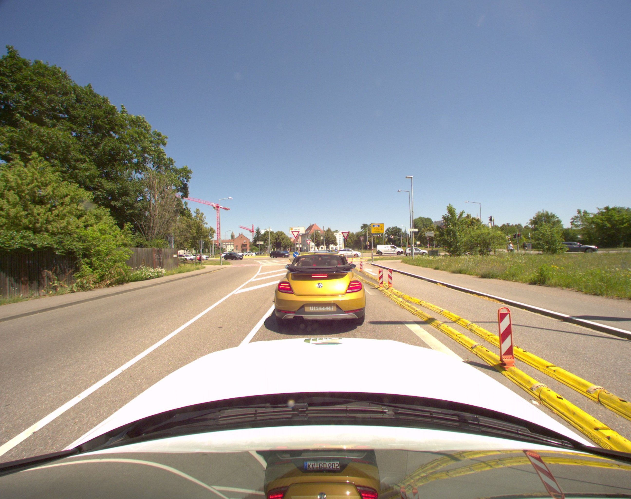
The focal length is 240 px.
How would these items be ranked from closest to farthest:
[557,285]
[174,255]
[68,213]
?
[557,285] < [68,213] < [174,255]

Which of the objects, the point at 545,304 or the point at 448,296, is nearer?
the point at 545,304

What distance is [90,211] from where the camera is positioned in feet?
46.2

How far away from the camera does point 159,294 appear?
30.8ft

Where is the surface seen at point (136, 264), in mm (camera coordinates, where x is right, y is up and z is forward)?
(-11751, -1033, 15127)

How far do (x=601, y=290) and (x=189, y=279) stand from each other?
60.6ft

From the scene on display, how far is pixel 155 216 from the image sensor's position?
63.1 feet

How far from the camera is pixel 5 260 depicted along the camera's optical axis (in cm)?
836

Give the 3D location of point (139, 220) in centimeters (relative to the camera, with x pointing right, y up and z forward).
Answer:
(-1428, 214, 1870)

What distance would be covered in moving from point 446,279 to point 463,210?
17584mm

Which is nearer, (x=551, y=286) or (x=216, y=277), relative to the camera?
(x=551, y=286)

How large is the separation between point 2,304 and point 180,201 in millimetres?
19185

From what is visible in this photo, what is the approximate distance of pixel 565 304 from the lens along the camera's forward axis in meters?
5.56

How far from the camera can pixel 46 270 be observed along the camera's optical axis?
31.6ft

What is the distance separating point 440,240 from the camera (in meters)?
25.4

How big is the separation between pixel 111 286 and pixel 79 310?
5674 mm

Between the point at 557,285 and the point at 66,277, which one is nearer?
the point at 557,285

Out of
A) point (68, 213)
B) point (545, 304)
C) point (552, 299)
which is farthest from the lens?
point (68, 213)

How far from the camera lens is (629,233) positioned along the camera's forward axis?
46.4 metres

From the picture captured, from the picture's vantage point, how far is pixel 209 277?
1600cm

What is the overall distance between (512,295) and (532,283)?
234cm

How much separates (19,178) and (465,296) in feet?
68.8

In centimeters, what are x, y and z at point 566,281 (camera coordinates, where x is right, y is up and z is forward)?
(774, -102, 742)
